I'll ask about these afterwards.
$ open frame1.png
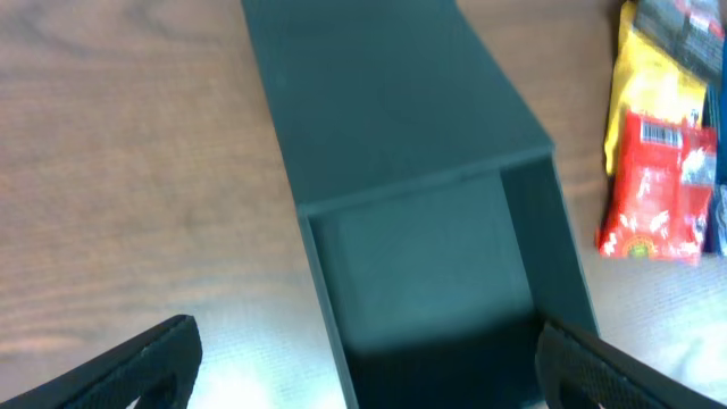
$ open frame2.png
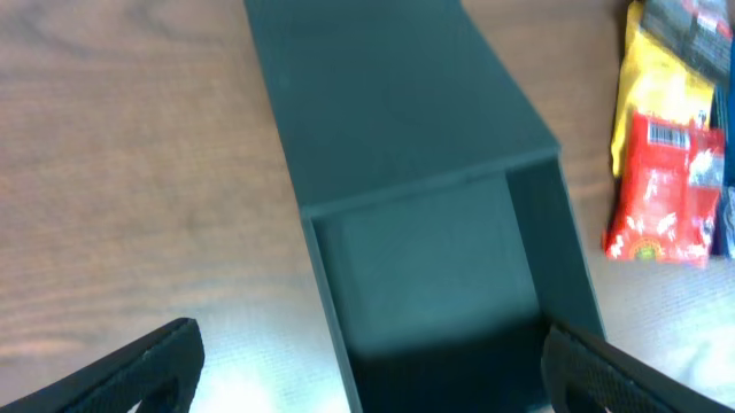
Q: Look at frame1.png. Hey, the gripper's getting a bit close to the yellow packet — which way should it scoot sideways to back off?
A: Left
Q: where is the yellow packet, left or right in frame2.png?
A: Right
